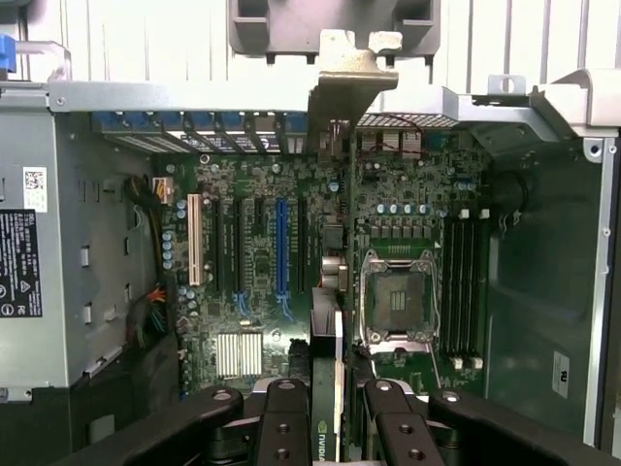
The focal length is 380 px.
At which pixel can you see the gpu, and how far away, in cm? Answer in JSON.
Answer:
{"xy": [328, 340], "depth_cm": 13.0}

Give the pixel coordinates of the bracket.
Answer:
[344, 87]

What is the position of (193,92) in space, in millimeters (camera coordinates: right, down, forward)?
(-65, -82, 214)

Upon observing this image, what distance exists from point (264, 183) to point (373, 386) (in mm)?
283

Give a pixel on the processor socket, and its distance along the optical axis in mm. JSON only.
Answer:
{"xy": [398, 296], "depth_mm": 380}

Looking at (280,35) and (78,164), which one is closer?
(78,164)

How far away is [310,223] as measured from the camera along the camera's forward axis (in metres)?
0.371

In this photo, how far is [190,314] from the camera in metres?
0.374

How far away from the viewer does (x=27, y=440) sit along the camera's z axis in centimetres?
22.9

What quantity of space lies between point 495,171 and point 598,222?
0.482ft

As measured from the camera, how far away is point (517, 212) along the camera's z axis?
333mm

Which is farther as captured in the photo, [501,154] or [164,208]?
[164,208]

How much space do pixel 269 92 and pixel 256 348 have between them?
0.251m

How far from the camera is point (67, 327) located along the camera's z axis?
0.229m

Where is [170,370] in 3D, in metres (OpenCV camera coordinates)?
(-0.126, 0.120, 0.344)

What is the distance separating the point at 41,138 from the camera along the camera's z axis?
0.216 metres

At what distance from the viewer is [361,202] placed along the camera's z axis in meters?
0.372

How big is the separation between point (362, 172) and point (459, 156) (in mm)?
97

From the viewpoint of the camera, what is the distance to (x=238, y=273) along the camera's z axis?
1.212 feet

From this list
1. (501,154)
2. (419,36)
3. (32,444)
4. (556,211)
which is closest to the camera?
(32,444)
